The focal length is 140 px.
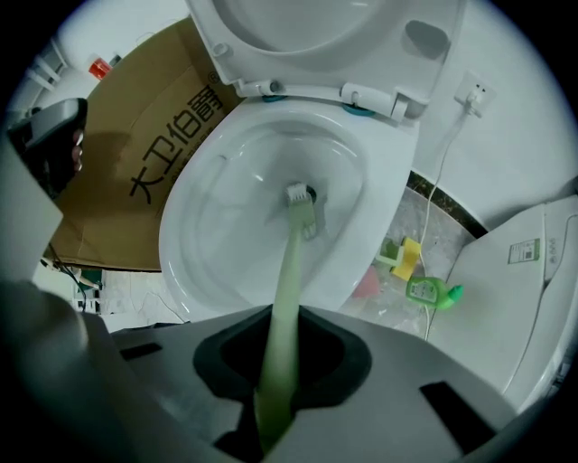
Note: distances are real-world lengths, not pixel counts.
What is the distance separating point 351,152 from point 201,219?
31.4 cm

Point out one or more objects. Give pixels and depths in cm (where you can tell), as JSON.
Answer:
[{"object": "green bottle", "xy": [434, 292]}, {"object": "pale green toilet brush handle", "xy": [287, 297], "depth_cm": 10.1}, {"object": "bowl", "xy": [217, 243], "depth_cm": 27.3}]

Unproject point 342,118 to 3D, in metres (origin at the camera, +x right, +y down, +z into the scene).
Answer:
(0.078, -0.170, 0.155)

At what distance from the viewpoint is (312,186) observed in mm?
326

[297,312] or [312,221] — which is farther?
[312,221]

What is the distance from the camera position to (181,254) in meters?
0.20

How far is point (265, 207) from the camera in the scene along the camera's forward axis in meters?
0.34

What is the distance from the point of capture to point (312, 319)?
78 millimetres

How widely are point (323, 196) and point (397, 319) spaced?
0.51m

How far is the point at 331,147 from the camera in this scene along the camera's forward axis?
0.22 m

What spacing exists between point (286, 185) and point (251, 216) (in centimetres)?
12.3

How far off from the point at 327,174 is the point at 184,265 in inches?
12.36

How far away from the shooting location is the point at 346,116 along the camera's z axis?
0.15 metres

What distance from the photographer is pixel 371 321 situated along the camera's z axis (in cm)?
38.9

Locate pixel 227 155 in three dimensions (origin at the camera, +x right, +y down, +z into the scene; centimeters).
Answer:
(-13.5, -17.2, 25.6)

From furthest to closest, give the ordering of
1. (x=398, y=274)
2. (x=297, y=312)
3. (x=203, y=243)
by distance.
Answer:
1. (x=398, y=274)
2. (x=203, y=243)
3. (x=297, y=312)

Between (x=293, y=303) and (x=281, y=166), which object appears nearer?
(x=293, y=303)

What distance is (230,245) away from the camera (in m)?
0.29
